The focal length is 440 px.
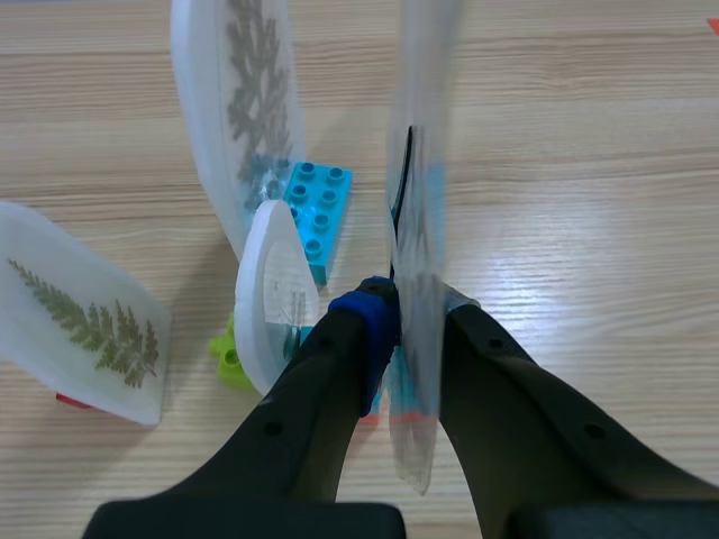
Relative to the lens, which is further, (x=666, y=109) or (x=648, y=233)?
(x=666, y=109)

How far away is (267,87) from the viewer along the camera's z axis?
0.575 ft

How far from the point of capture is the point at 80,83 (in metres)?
0.314

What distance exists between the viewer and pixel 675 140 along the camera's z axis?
0.275 m

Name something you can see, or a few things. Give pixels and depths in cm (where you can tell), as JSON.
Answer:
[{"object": "blue brick", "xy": [316, 210], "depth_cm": 22.8}, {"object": "small round card", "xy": [272, 301]}, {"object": "green brick", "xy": [229, 355]}, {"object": "clear leaf card", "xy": [419, 225]}, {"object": "tall fern card", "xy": [248, 124], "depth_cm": 16.5}]

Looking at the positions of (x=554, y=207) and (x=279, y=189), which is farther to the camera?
(x=554, y=207)

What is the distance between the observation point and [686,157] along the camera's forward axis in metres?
0.268

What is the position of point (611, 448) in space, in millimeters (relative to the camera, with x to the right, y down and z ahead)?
(38, 26, 67)

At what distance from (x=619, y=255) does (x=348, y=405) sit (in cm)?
19.9

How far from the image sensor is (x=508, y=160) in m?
0.271

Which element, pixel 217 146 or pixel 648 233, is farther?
pixel 648 233

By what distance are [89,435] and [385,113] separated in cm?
24.6

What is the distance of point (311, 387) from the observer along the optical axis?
0.084 metres

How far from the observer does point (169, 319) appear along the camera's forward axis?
21.9 cm

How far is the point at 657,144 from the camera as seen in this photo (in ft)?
0.898

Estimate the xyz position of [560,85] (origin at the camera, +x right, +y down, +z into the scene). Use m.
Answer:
(0.135, -0.133, 0.302)

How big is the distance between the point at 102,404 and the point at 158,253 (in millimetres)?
102

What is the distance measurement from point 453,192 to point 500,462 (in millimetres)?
192
